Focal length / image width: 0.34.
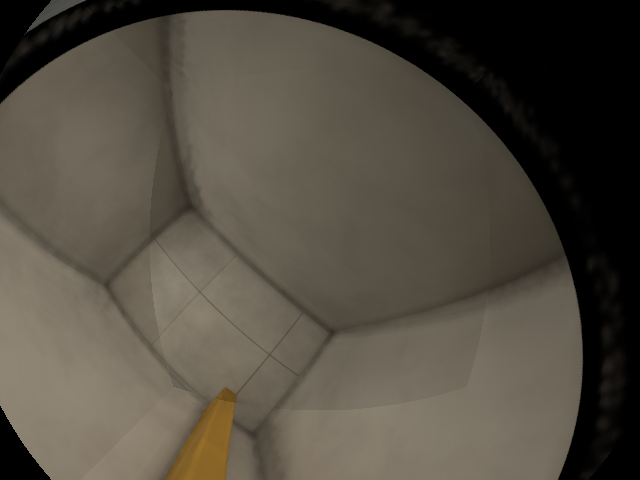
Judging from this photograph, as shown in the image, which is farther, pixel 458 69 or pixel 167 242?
pixel 167 242

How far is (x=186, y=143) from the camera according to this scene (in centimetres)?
58.0

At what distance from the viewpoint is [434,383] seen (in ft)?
0.89

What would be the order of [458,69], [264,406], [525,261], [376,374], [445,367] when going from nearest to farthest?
1. [458,69]
2. [525,261]
3. [445,367]
4. [376,374]
5. [264,406]

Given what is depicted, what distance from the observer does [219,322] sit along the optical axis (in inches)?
31.27

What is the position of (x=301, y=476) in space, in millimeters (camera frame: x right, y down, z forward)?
(-40, 517, 269)

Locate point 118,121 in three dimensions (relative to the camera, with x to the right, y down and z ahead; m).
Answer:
(-0.566, -0.333, 0.354)

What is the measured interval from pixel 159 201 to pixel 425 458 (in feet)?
3.65

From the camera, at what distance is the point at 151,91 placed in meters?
0.39

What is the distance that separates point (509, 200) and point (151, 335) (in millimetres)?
1144

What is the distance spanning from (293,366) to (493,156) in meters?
0.95

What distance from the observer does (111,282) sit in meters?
0.66

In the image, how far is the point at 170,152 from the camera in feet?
2.07

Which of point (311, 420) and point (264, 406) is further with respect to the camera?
point (264, 406)

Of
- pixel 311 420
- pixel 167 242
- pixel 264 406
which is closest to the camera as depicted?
pixel 311 420

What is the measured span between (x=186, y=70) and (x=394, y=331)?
86.2 cm

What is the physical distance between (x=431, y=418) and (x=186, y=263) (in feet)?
3.30

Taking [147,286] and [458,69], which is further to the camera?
[147,286]

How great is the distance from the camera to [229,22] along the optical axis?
21.4 centimetres

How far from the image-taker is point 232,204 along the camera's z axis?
0.66 m

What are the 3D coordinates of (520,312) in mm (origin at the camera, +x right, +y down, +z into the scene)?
(297, 107, 211)

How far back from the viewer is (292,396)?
0.71m

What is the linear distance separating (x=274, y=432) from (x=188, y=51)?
45.09 inches
